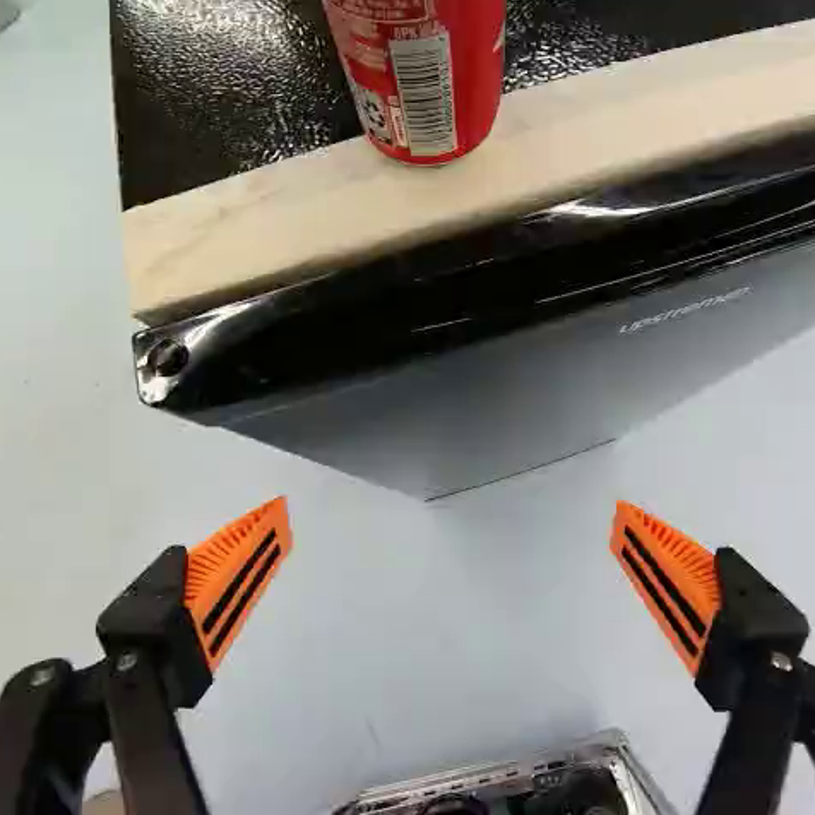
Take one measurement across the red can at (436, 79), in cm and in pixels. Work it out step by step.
True size ~ 5.5 cm
Opposite edges: (346, 79), (502, 79)
Size in pixels = 502 - 346 = 156 px
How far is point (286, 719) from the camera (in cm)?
81.2
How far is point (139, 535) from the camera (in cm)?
91.8
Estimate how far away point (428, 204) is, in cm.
16.1
